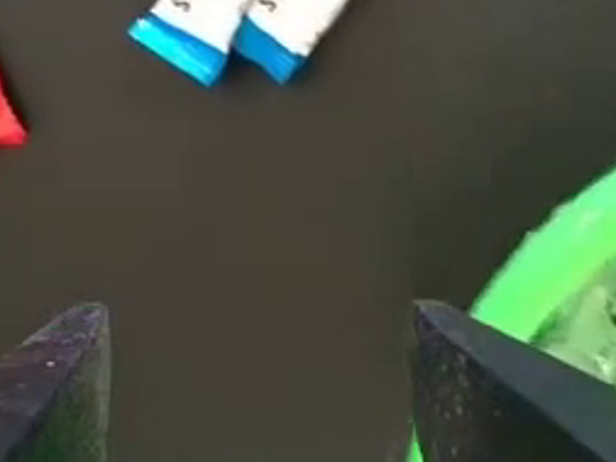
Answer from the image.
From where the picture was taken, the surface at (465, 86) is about twenty-six centimetres away.
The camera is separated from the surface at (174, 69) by twenty-eight centimetres.
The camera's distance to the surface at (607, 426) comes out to seven centimetres.
